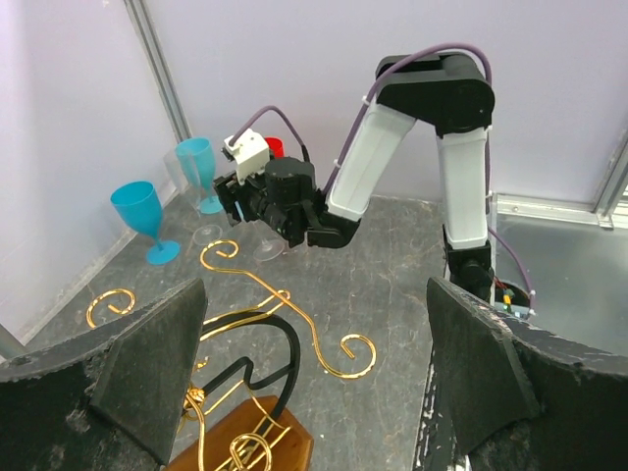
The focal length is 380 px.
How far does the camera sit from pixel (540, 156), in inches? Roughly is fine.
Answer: Approx. 31 inches
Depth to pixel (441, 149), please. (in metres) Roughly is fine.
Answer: Approx. 0.48 metres
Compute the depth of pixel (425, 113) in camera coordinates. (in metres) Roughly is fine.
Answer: Approx. 0.43 metres
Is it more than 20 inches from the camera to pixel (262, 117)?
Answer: Yep
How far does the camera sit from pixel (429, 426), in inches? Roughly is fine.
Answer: Approx. 21 inches
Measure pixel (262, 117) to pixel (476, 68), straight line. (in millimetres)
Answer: Approx. 630 millimetres
